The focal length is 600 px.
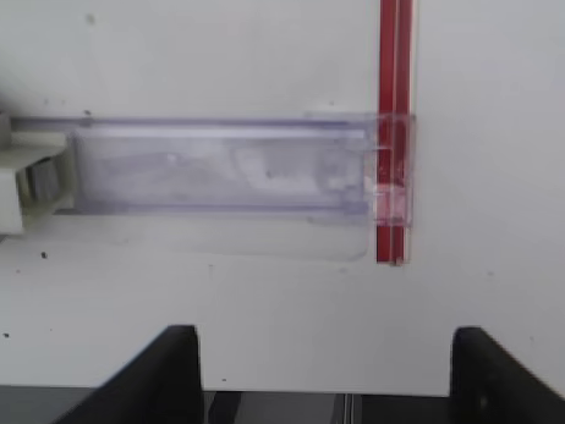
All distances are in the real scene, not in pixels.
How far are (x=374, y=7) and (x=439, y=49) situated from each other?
0.03m

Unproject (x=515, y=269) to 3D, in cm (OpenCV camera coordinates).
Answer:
(8.5, 2.1, 21.2)

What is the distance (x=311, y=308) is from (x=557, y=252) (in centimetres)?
9.2

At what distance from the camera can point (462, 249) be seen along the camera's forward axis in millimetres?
212

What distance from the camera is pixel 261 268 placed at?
0.22 m

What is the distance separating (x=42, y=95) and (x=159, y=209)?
0.179ft

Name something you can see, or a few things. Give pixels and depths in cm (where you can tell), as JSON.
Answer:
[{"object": "clear plastic holder", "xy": [220, 166]}, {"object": "red strip", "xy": [395, 93], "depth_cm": 19.7}]

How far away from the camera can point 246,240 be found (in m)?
0.22

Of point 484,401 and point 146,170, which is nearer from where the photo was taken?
point 484,401

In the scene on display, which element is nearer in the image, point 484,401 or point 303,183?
point 484,401

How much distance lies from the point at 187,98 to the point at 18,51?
0.06 metres

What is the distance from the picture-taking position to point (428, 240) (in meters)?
0.21

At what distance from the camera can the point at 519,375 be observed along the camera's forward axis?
92 mm

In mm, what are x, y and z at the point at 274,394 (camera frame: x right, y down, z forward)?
(-3, 73, 242)

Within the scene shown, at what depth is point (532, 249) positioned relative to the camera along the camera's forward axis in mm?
209

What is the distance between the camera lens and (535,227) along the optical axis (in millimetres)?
206

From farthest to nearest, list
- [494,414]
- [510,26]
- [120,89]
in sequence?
[120,89], [510,26], [494,414]

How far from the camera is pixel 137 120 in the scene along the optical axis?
8.28 inches
